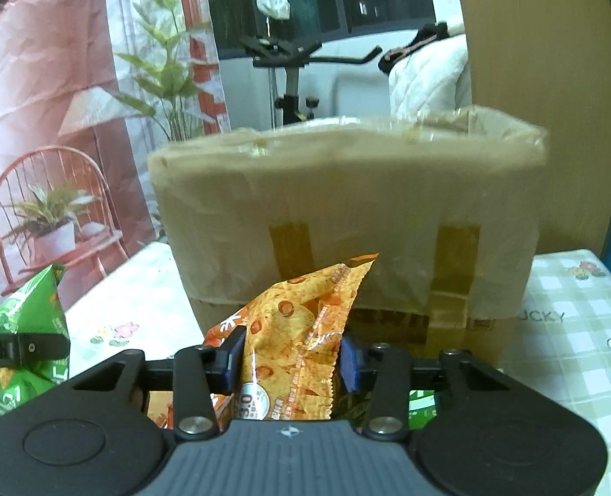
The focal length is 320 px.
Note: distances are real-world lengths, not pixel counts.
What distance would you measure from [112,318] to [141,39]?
886 millimetres

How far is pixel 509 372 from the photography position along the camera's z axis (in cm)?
24.7

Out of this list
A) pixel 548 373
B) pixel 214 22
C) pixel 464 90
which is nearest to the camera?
pixel 548 373

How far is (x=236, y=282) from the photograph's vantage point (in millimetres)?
246

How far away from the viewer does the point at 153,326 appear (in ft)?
1.285

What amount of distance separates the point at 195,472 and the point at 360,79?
4.750 ft

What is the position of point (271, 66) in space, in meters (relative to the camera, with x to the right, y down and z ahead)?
(-0.105, -0.599, 0.937)

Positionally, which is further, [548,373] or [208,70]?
[208,70]

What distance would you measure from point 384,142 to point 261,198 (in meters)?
0.085

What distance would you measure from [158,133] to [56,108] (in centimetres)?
35.9

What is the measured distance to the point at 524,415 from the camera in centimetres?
5.0

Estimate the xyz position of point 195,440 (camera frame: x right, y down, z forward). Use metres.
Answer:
(-0.021, 0.037, 0.051)

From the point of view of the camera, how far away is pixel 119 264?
93.4 cm

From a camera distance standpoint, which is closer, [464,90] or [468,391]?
[468,391]

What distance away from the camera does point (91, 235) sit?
0.844m

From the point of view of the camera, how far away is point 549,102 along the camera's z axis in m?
0.393

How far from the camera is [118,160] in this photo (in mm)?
854

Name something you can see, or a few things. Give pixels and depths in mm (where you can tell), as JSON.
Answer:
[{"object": "lined box", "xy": [349, 210], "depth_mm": 189}, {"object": "table", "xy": [574, 314]}, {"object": "orange snack bag", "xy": [292, 335], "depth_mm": 119}]
